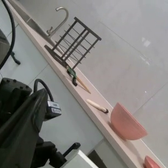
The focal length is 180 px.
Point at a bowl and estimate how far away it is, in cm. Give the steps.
Position in the image: (128, 126)
Edge pixels: (111, 111), (139, 139)
Size in pixels = √((139 - 111)² + (139 - 111)²) = 40 px
Actual size ≈ 13.3 cm
Depth = focal length · actual size / size in pixels = 180 · 13.3 / 40 = 59.9 cm
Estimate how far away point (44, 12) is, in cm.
174.3
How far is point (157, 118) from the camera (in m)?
1.085
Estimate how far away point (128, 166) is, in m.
0.459
